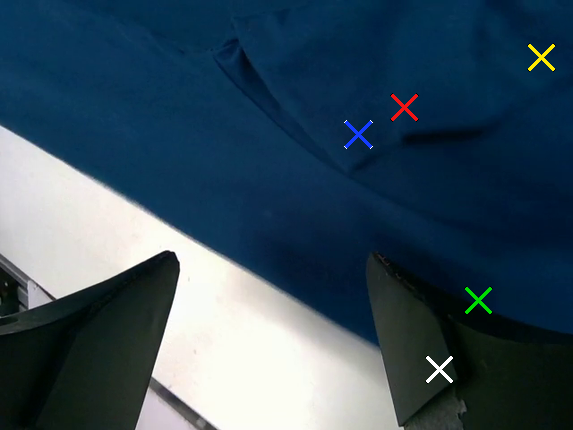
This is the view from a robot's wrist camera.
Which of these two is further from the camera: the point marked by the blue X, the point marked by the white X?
The point marked by the blue X.
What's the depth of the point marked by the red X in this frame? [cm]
15.4 cm.
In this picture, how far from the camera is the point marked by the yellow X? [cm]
13.0 cm.
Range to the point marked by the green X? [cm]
17.2 cm.
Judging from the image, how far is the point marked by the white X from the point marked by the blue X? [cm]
11.8 cm.
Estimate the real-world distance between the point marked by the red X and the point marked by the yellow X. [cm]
5.1 cm.
